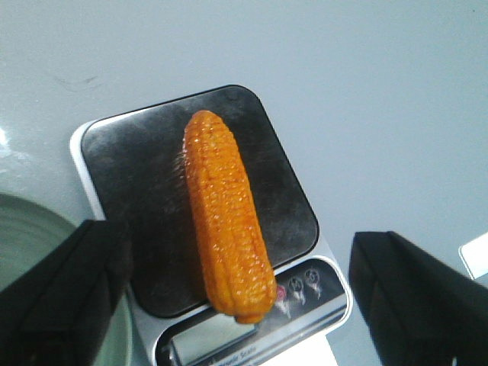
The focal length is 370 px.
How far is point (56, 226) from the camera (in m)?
0.238
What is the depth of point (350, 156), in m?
0.335
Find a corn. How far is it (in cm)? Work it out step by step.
Position in the image: (239, 280)
Endpoints: (205, 110), (248, 322)
Size in pixels = sqrt((248 - 205)^2 + (322 - 110)^2) = 216 px
Physical size ≈ 12.8 cm
Depth = focal length * physical size / size in pixels = 370 * 12.8 / 216 = 21.9 cm
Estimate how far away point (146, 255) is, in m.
0.231
